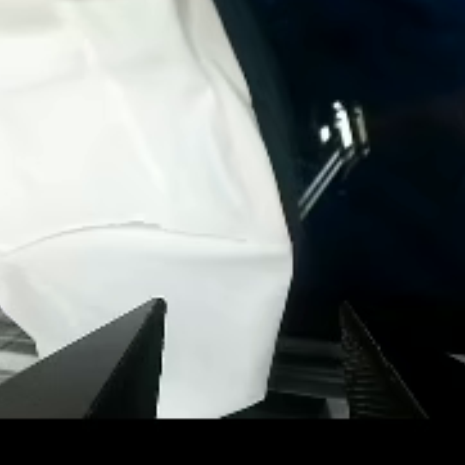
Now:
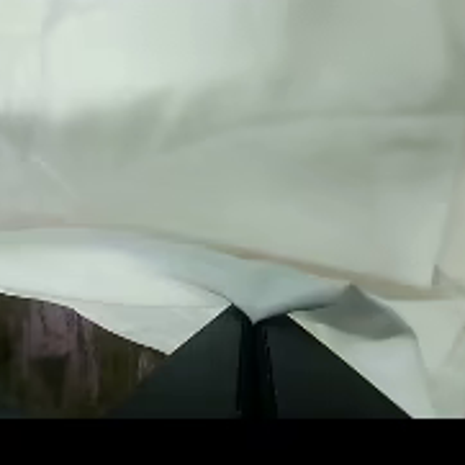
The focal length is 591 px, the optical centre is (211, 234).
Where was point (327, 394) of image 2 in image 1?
on the gripper
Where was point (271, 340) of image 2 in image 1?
on the gripper
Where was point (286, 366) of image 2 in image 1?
on the gripper
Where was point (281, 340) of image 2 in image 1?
on the gripper
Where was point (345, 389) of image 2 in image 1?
on the gripper
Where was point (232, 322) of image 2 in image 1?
on the gripper
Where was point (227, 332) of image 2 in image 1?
on the gripper
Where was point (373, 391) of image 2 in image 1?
on the gripper
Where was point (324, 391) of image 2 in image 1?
on the gripper
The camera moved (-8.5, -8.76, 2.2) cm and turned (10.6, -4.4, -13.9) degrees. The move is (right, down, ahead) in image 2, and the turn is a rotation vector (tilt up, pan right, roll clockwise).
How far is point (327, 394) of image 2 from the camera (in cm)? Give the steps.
Same point in image 1: it moves with the camera, so can't triangulate
Estimated depth ≈ 11.2 cm
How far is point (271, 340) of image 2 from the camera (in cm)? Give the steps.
Same point in image 1: it moves with the camera, so can't triangulate
Estimated depth ≈ 14.1 cm
